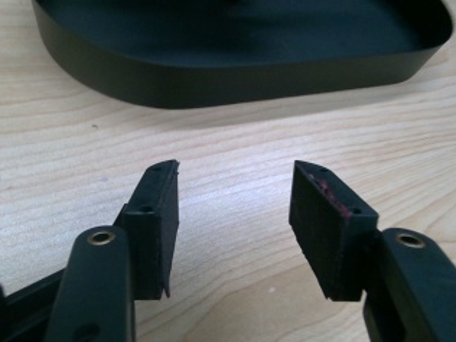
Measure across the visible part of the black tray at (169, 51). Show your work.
Real size ≈ 23.7 cm
Opposite edges: (49, 51), (435, 51)
Apparent size = 435 − 49 = 386 px
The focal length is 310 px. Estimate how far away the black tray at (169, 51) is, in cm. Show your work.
Depth = focal length × real size ÷ apparent size = 310 × 23.7 ÷ 386 = 19.0 cm
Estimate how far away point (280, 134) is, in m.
0.176
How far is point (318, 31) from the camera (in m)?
0.238
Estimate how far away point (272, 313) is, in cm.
12.3
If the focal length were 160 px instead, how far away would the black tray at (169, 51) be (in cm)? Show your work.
Depth = focal length × real size ÷ apparent size = 160 × 23.7 ÷ 386 = 9.8 cm
